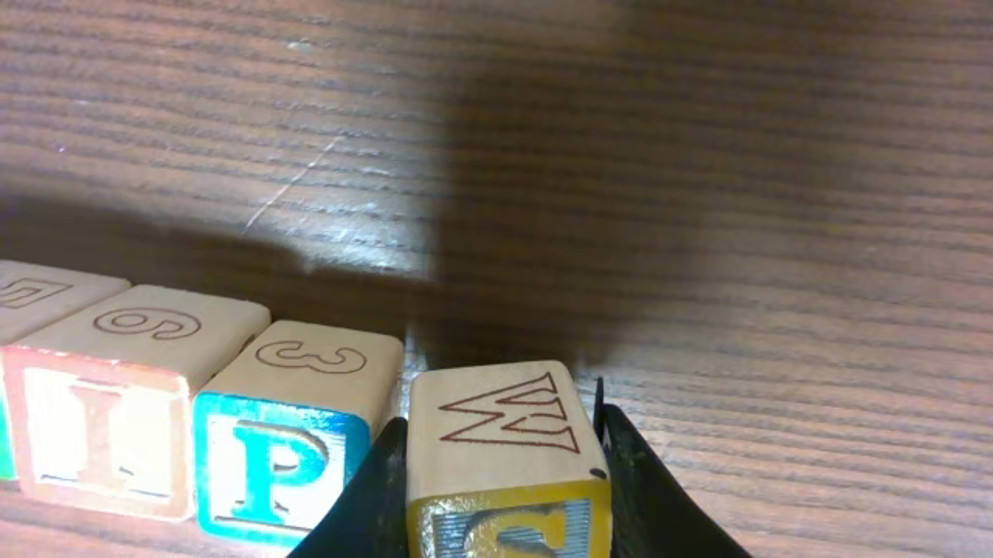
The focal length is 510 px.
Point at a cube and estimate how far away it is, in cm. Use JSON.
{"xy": [508, 479], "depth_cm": 7.1}
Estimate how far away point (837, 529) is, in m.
0.12
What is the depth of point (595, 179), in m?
0.10
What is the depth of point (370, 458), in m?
0.07
